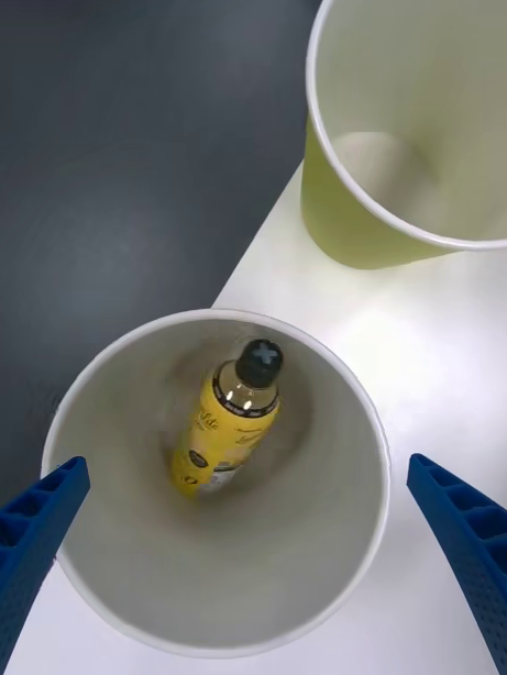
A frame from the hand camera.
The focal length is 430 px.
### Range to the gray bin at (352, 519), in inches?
11.2 inches.

